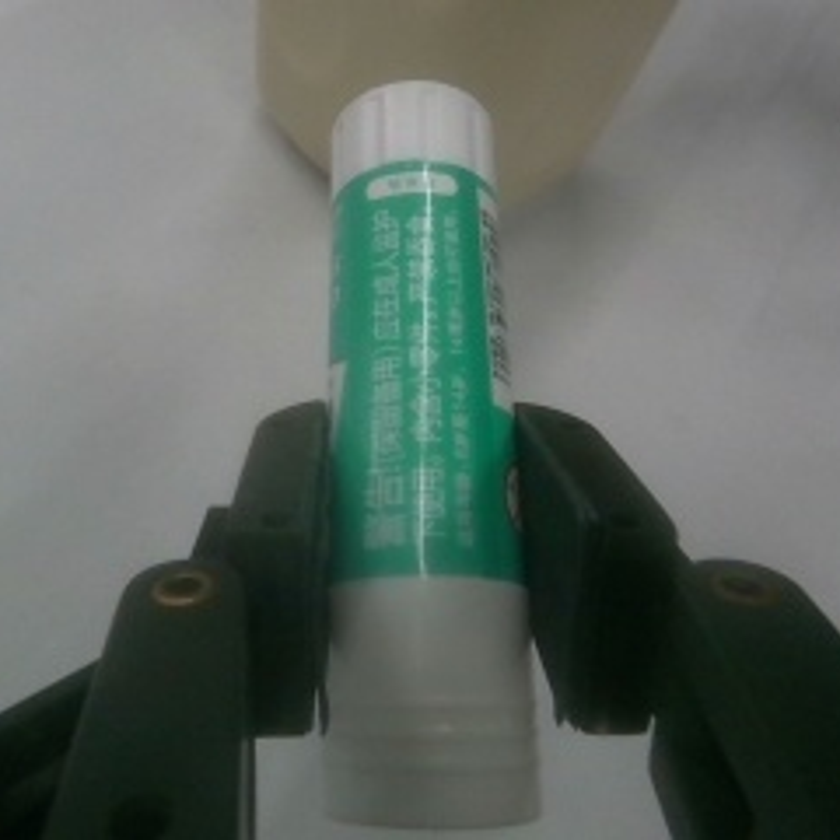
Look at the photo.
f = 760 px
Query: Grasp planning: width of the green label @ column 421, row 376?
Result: About 0.021 meters.
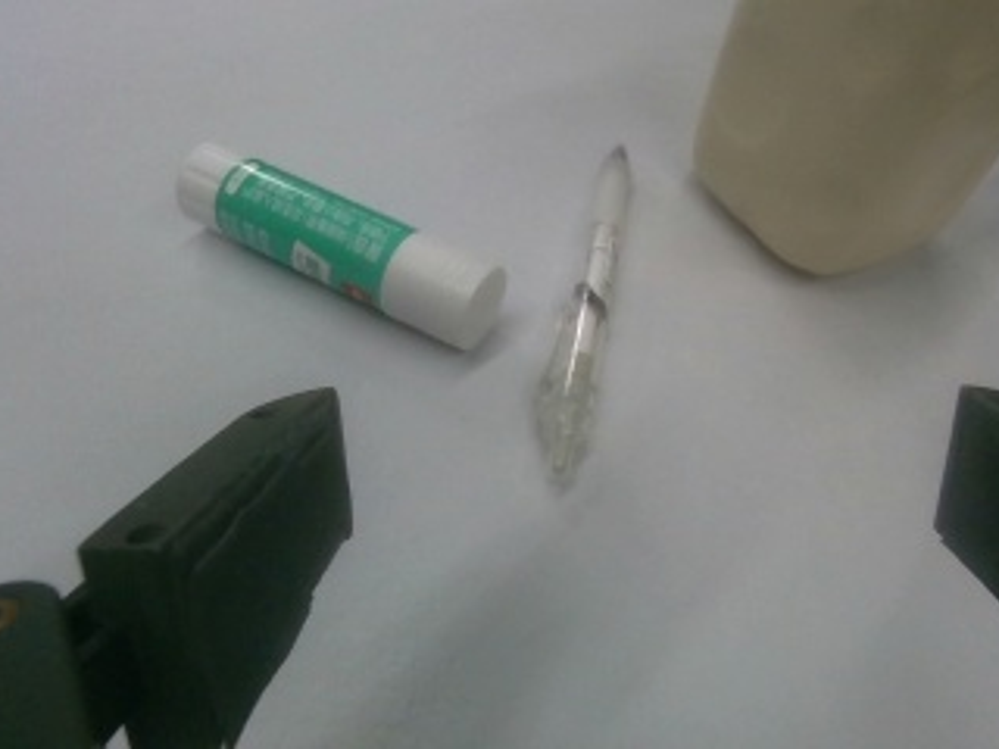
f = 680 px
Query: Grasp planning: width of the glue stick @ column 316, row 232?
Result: About 0.023 meters.
